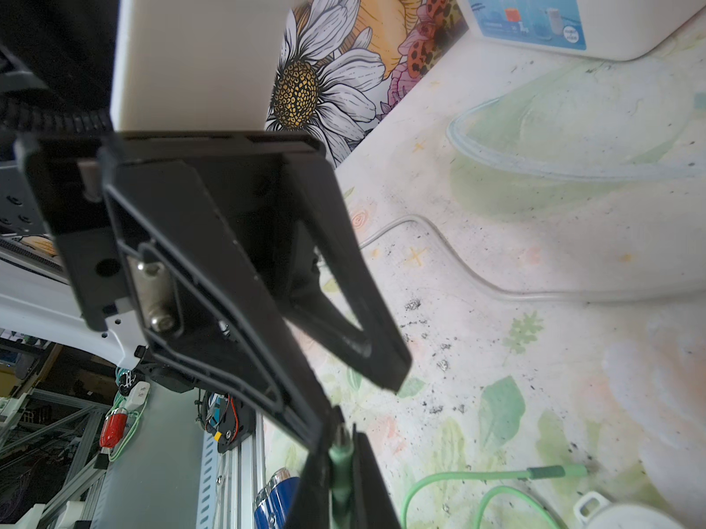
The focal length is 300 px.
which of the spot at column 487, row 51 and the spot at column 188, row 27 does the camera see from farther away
the spot at column 487, row 51
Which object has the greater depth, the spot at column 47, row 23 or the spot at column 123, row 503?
the spot at column 123, row 503
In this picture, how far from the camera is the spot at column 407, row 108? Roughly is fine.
21 inches
